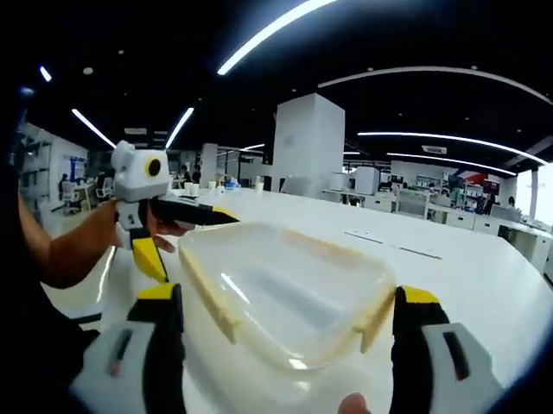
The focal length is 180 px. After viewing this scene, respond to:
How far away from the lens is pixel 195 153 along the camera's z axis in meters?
6.094

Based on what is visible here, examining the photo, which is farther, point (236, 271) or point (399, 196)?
point (399, 196)

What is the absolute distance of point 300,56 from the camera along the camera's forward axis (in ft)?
6.351

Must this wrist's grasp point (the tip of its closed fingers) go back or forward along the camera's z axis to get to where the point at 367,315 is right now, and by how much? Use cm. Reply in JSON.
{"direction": "back", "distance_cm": 4.8}

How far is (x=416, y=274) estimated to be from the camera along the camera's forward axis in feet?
0.848

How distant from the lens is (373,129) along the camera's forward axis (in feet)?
14.093

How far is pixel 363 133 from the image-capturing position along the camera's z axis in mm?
4545

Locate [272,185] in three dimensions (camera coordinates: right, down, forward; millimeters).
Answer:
(-272, -506, 3734)

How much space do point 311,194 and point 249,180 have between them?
10.723ft

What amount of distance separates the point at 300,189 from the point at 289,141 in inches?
69.98

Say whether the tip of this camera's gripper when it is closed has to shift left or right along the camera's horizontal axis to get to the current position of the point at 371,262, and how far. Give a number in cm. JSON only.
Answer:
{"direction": "right", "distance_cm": 6.9}

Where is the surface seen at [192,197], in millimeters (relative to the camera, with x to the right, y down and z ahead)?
(-548, -68, 968)

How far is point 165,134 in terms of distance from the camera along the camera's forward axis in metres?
5.236

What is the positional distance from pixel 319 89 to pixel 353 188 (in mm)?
1993

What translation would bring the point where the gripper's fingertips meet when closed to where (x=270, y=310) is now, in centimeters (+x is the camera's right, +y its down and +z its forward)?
(-2.9, 6.2, 6.0)

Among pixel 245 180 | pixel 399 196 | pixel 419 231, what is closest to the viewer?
pixel 419 231

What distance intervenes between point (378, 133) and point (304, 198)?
4291mm

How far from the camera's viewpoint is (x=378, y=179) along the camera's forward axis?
8.482 feet

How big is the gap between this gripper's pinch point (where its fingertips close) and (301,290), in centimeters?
11.9

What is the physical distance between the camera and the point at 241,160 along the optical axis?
5948 mm

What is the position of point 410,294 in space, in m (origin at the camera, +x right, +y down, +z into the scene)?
(0.073, 0.050, 0.079)

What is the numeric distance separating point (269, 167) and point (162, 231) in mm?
3853

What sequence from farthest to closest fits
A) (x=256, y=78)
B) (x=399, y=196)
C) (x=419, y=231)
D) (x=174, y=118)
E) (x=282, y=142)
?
(x=174, y=118), (x=282, y=142), (x=256, y=78), (x=399, y=196), (x=419, y=231)

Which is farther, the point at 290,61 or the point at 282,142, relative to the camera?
the point at 282,142

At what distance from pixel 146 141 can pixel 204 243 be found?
7.674m

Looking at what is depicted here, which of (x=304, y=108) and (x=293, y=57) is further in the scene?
(x=304, y=108)

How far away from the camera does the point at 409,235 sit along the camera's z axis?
516 millimetres
